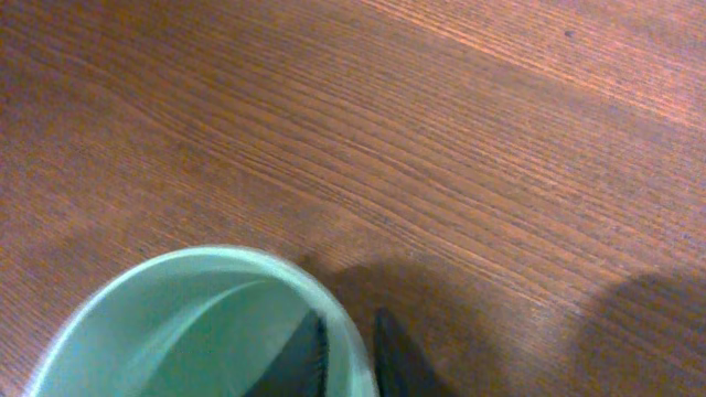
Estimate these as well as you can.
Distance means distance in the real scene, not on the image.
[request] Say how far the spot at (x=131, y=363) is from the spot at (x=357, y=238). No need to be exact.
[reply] 10 centimeters.
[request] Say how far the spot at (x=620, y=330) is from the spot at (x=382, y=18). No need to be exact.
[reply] 19 centimeters.
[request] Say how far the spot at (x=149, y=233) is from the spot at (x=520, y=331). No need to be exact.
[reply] 18 centimeters.
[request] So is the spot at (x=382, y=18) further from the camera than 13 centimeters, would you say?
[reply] Yes.
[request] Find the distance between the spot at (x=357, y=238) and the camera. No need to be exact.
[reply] 17 centimeters.
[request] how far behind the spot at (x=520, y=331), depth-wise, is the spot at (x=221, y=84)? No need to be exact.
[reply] 4 centimeters.
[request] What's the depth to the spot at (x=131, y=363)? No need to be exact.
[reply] 11 centimeters.
